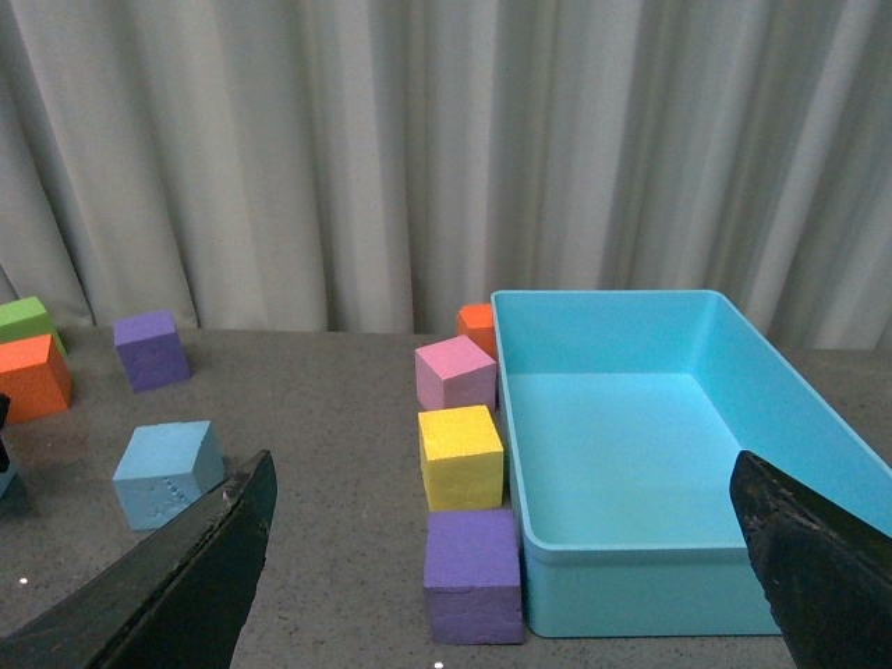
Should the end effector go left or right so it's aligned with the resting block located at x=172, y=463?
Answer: left
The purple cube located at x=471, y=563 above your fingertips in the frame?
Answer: no
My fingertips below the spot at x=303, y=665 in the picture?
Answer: no
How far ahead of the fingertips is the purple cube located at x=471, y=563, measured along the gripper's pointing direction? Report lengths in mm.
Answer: 151
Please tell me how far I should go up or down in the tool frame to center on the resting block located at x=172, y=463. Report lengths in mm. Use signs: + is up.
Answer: -219
